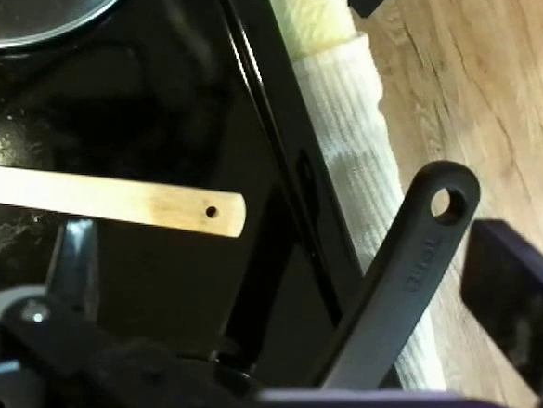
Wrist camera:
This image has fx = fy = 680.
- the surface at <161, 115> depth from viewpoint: 0.398 m
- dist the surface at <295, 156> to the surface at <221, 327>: 0.114 m
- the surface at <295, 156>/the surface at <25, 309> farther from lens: The surface at <295, 156>
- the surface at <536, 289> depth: 0.142 m
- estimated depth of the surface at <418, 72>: 1.468 m
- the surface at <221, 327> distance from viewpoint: 0.424 m
